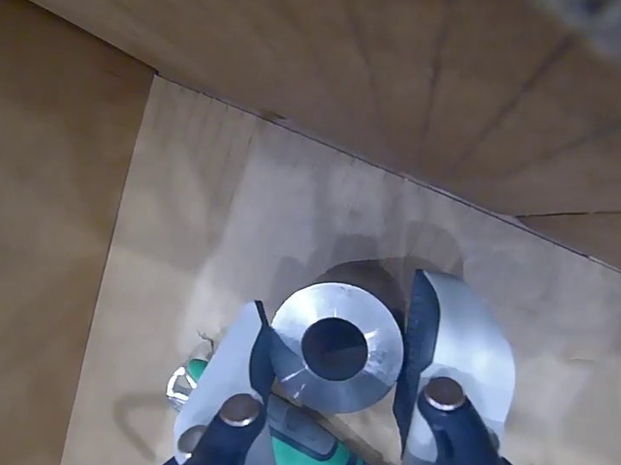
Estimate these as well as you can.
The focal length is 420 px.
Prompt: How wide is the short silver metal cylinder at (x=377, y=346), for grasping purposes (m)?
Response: 0.036 metres

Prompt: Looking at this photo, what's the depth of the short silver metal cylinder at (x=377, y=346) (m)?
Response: 0.109 metres

